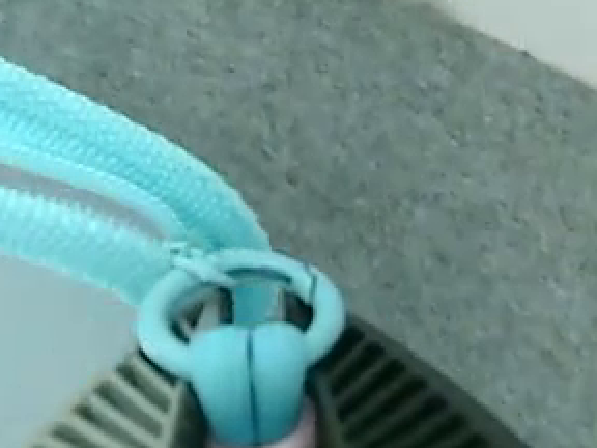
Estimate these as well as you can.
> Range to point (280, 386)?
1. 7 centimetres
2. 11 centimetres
2
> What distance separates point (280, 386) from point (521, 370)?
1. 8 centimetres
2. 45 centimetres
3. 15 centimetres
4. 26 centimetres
4
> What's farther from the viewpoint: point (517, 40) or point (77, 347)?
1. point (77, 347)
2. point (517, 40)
2
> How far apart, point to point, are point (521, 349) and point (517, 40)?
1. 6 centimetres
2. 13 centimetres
2
